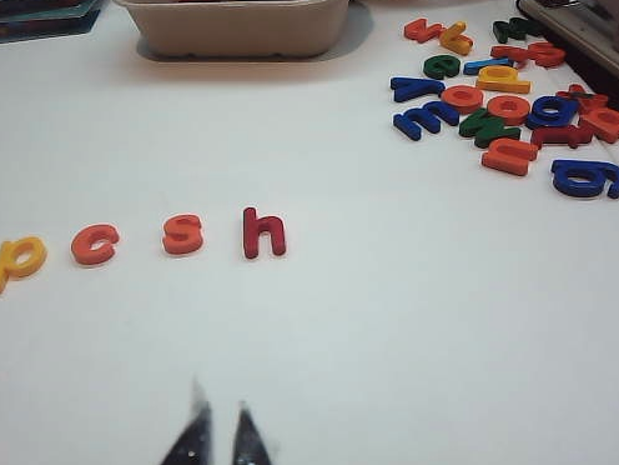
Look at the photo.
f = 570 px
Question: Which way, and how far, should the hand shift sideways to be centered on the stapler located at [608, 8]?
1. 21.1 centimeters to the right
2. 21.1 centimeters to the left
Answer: 1.

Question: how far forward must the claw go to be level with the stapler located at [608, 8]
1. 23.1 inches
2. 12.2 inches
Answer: 2.

